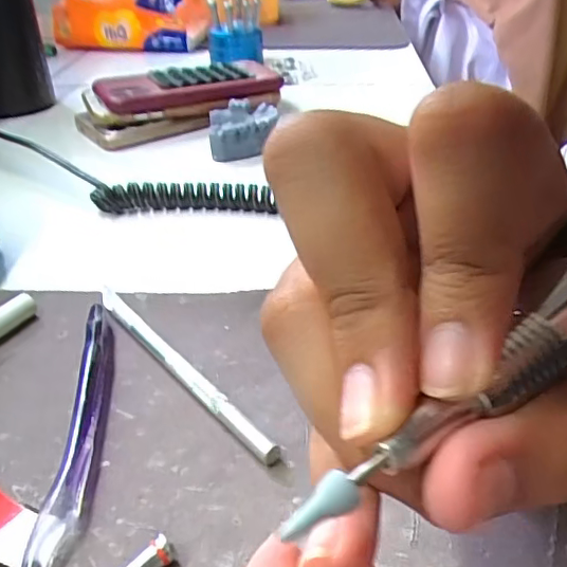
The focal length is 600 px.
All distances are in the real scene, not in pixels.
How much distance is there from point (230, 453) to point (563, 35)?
0.826m

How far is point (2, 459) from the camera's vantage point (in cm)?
21.7

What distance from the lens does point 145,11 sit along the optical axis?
0.685 meters

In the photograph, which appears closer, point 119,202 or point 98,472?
point 98,472

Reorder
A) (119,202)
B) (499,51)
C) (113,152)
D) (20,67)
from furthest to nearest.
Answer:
(499,51), (20,67), (113,152), (119,202)

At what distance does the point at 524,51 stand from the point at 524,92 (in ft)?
0.180

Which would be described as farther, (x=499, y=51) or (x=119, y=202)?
(x=499, y=51)

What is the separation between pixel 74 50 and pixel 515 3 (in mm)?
595

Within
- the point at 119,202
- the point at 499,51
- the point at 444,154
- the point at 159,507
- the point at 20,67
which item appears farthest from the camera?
the point at 499,51

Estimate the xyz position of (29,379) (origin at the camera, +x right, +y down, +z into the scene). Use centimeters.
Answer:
(-10.6, 4.0, 25.2)

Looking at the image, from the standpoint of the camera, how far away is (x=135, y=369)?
256 mm

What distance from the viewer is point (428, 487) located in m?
0.089

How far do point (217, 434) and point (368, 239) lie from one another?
0.149 meters

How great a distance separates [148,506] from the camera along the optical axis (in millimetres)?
199

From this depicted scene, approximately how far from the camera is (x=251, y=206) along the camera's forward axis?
1.229 ft

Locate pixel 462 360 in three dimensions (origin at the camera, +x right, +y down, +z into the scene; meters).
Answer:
(0.027, 0.011, 0.090)

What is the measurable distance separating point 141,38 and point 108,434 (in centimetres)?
58.8

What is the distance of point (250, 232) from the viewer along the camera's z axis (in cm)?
37.9

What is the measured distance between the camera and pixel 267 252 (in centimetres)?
38.6

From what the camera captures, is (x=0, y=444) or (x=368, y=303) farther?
(x=0, y=444)

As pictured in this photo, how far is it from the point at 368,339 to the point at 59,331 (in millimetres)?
219

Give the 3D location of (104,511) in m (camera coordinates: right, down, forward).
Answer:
(-0.059, 0.075, 0.198)

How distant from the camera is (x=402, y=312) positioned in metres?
0.093
